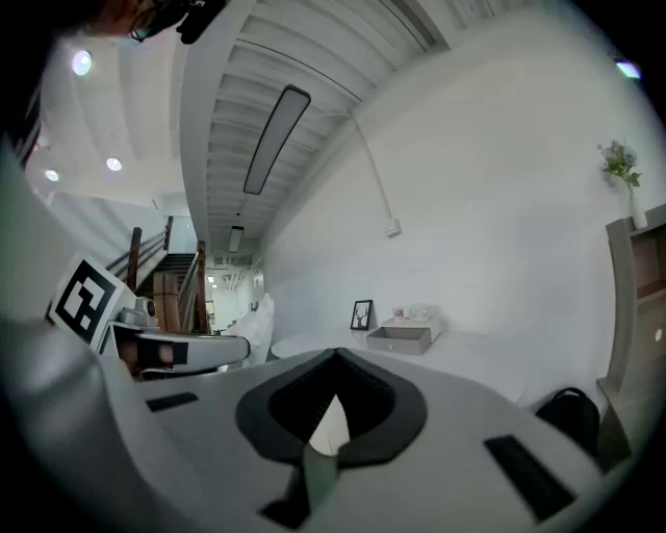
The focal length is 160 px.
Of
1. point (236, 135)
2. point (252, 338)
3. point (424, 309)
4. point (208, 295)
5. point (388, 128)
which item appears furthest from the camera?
point (208, 295)

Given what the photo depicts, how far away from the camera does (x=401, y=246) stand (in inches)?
32.96

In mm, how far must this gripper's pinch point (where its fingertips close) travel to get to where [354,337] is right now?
823

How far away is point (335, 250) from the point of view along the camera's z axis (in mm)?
1303

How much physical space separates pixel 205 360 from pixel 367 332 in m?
0.90

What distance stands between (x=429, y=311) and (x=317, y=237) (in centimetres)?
116.3

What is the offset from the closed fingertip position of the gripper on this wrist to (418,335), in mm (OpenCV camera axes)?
(358, 228, 479)

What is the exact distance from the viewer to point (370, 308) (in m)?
0.97

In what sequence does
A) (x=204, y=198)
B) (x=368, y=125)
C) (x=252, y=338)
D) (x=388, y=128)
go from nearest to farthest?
(x=252, y=338)
(x=388, y=128)
(x=368, y=125)
(x=204, y=198)

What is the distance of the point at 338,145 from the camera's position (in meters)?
1.26

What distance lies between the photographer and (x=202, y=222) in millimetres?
2149

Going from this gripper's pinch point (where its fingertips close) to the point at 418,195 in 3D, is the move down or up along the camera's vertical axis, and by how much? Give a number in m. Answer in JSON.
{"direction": "up", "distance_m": 0.445}

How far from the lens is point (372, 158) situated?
0.97 metres

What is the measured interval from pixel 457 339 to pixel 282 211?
8.538 ft

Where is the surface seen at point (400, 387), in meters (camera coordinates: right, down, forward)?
(0.027, 0.050, 0.054)

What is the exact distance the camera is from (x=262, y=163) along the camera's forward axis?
3.974 feet

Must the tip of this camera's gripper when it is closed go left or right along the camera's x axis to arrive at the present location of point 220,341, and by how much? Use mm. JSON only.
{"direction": "left", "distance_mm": 101}

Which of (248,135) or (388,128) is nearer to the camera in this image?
(388,128)

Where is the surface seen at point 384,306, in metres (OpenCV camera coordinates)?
(0.303, 0.232, 0.925)

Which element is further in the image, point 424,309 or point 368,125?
point 368,125

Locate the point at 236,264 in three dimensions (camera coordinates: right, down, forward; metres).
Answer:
(-2.810, -0.107, 4.072)

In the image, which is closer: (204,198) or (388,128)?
(388,128)

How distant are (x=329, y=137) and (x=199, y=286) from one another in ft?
10.38

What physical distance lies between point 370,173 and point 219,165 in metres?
1.83

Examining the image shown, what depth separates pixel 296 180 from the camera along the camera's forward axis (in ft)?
6.61

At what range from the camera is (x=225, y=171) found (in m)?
1.57

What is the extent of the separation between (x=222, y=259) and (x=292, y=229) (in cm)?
321.4
